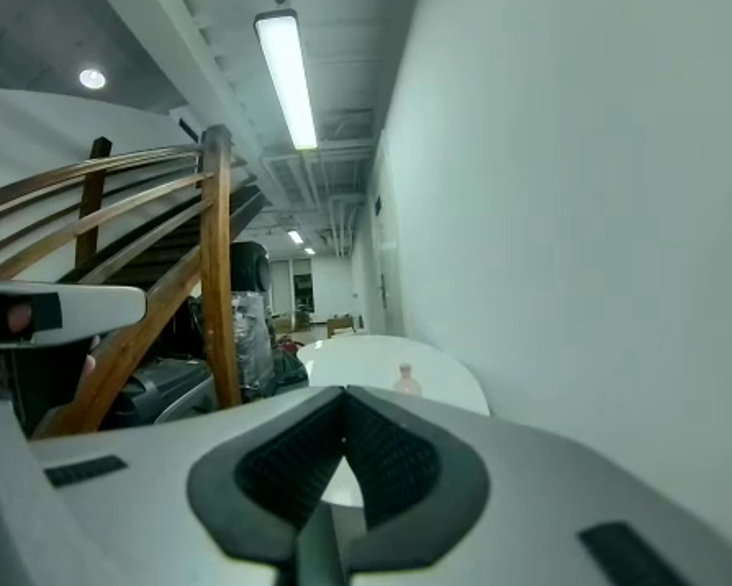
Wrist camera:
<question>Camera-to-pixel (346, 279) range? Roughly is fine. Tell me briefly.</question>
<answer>Roughly 4.3 m.</answer>
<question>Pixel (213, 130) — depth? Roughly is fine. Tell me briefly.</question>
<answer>1.2 m, roughly.</answer>
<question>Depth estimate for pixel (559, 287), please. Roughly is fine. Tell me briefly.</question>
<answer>Roughly 0.4 m.</answer>
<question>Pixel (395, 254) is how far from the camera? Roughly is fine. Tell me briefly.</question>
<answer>1.6 m, roughly.</answer>
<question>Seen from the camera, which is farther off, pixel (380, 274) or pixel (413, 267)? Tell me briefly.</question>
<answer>Pixel (380, 274) sits farther back.</answer>
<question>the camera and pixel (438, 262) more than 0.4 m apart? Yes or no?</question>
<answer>yes</answer>
